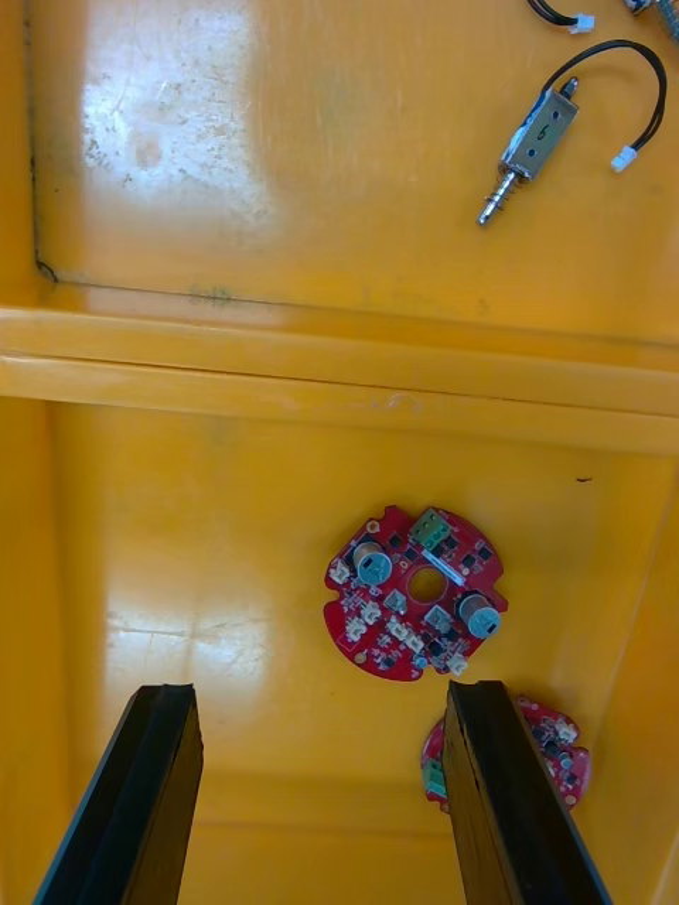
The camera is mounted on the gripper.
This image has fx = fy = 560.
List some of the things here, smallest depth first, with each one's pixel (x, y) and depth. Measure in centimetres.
1. red circuit board: [381, 629]; 27.5 cm
2. red circuit board: [569, 765]; 30.2 cm

